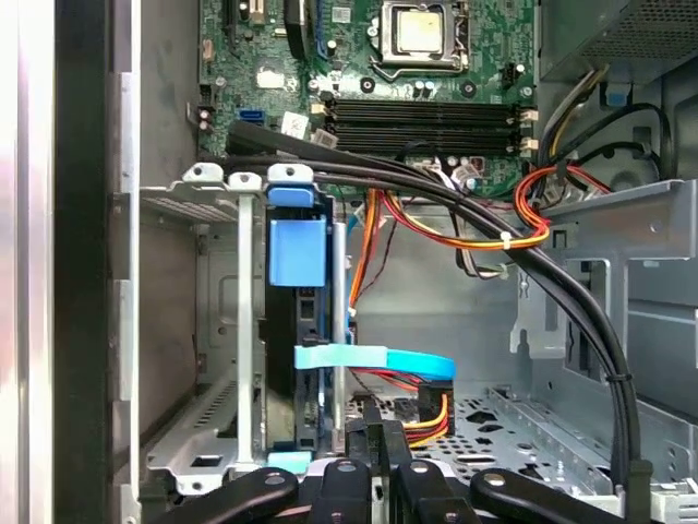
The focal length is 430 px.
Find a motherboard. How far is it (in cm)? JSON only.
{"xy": [388, 79], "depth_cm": 31.0}
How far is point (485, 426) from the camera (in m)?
0.269
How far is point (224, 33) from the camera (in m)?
0.305
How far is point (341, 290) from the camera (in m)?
0.182
